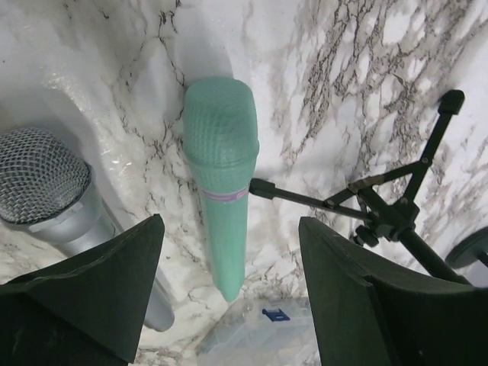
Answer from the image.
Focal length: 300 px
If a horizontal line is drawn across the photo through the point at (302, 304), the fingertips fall above it.
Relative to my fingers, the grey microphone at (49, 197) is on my left.
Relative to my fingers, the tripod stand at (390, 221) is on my right.
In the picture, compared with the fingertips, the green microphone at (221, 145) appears higher.
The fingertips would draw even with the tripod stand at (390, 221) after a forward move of 50 mm.
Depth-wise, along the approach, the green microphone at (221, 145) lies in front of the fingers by 38 mm.
